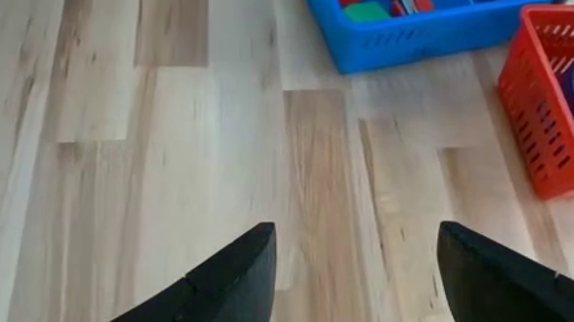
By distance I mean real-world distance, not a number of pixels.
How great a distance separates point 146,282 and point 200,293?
0.494 feet

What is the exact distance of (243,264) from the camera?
0.263 ft

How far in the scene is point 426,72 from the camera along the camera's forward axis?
0.274 meters

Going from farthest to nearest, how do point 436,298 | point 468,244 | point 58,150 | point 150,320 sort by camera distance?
point 58,150 > point 436,298 > point 468,244 > point 150,320

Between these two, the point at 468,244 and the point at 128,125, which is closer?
the point at 468,244

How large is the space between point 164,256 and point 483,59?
0.242 m

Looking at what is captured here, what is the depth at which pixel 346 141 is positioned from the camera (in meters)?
0.247

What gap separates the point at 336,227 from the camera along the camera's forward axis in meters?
0.224

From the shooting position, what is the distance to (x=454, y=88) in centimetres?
27.0

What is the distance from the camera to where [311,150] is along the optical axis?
24.3 centimetres

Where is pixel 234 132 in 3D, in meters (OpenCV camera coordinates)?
(-0.030, -0.017, 0.245)

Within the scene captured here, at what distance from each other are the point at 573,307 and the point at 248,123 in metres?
0.205

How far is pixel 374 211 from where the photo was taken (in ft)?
0.751

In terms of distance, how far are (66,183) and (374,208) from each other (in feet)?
0.535

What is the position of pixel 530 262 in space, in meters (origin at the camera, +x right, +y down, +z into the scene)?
(0.047, 0.020, 0.076)

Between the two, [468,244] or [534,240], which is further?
[534,240]

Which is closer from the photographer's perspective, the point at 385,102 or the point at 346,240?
the point at 346,240

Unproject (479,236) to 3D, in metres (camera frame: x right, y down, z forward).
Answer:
(0.043, 0.017, 0.090)

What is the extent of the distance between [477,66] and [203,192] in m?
0.202

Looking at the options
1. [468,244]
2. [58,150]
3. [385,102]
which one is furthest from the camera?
[385,102]

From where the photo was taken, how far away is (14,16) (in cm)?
26.9

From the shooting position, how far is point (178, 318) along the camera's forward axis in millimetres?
62

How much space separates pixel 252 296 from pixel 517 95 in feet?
0.763
